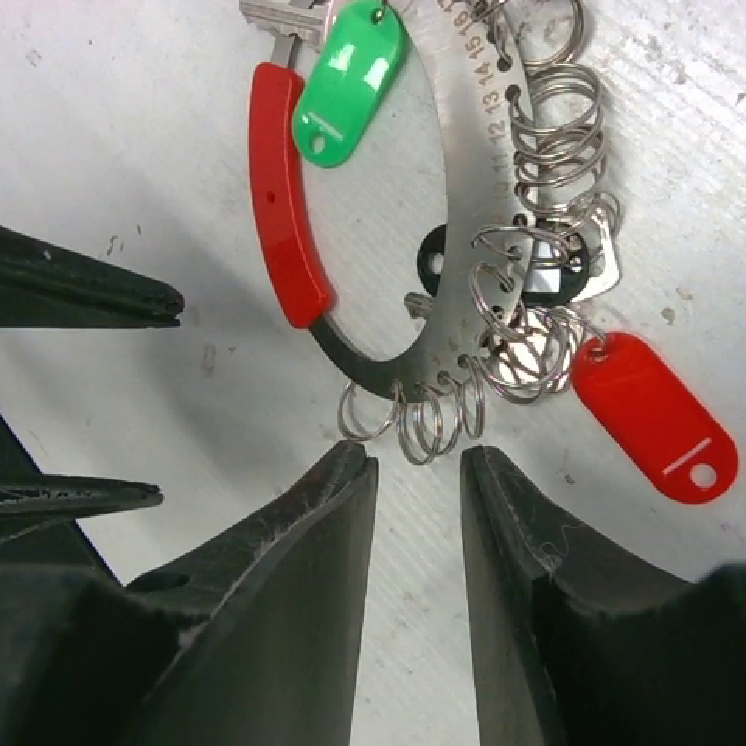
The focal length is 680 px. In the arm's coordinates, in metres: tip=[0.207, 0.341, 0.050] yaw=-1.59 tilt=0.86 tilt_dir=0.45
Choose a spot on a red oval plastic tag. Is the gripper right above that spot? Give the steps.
Red oval plastic tag: at (637, 397)
Spot straight below the gripper: (492, 419)
Gap right in the image ≈ 0.039 m
Gap up in the image ≈ 0.010 m
Image right, in the arm's axes = (cos(yaw), sin(yaw)) = (cos(-1.59), sin(-1.59)) = (-0.019, -1.000)
Image up, in the arm's axes = (-sin(yaw), cos(yaw)) = (1.000, -0.019)
Move = gap right · image right + gap up · image up = 0.039 · (-0.019, -1.000) + 0.010 · (1.000, -0.019) = (0.009, -0.039) m
Goal = tip + move = (0.207, 0.341) + (0.009, -0.039) = (0.216, 0.302) m
Length of the move = √(0.009² + (-0.039)²) = 0.040 m
Lined up (within 0.02 m)? 0.040 ≥ 0.02, so no
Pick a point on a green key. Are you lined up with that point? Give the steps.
Green key: at (362, 50)
Spot straight below the gripper: (492, 419)
Gap right in the image ≈ -0.038 m
Gap up in the image ≈ 0.103 m
Image right, in the arm's axes = (cos(yaw), sin(yaw)) = (cos(-1.59), sin(-1.59)) = (-0.019, -1.000)
Image up, in the arm's axes = (-sin(yaw), cos(yaw)) = (1.000, -0.019)
Move = gap right · image right + gap up · image up = -0.038 · (-0.019, -1.000) + 0.103 · (1.000, -0.019) = (0.104, 0.036) m
Goal = tip + move = (0.207, 0.341) + (0.104, 0.036) = (0.311, 0.377) m
Length of the move = √(0.104² + 0.036²) = 0.110 m
Lined up (within 0.02 m)? 0.110 ≥ 0.02, so no
